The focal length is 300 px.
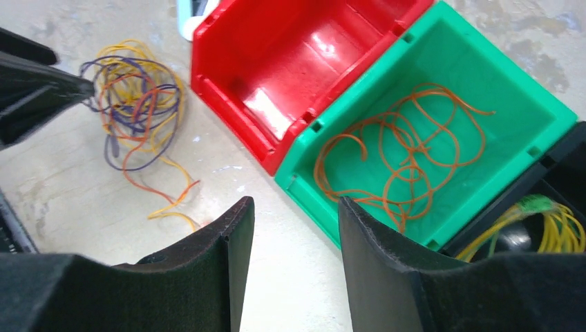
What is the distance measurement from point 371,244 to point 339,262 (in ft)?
0.691

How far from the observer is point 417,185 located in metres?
0.272

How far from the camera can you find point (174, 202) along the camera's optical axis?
0.314 m

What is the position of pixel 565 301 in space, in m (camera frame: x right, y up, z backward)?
(0.028, -0.013, -0.031)

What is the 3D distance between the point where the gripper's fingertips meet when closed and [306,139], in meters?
0.075

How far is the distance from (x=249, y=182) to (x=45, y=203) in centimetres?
24.5

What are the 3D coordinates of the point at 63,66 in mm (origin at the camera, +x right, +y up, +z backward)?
(-275, 122, -346)

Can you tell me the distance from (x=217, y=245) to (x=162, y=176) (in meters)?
0.263

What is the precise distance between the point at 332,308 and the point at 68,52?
16.05 inches

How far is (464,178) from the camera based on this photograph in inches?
9.60

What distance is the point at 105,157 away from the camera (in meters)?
0.330

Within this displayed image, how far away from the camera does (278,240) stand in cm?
29.5

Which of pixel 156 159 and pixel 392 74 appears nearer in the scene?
pixel 392 74

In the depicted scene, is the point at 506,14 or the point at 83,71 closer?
the point at 506,14

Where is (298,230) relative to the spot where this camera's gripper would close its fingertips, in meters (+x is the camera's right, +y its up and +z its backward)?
(0.002, -0.043, -0.143)

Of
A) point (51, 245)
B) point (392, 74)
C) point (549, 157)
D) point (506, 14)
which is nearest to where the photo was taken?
point (549, 157)

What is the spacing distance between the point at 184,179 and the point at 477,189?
0.266 metres

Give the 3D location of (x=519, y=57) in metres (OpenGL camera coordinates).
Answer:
(0.201, 0.104, -0.270)

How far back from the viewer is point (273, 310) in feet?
0.957

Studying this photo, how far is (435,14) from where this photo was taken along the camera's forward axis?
20.6cm

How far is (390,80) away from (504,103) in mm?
84

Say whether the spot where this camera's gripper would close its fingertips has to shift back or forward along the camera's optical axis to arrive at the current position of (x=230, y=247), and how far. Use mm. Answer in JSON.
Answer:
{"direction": "back", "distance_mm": 56}

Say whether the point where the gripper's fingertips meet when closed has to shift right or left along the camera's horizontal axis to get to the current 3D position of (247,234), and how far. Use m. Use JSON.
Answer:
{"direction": "left", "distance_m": 0.020}

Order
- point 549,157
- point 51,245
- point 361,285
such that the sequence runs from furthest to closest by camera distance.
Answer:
point 51,245 > point 549,157 > point 361,285

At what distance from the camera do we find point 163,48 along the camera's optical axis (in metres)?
0.327

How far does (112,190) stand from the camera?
327mm

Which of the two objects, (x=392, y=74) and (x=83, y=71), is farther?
(x=83, y=71)
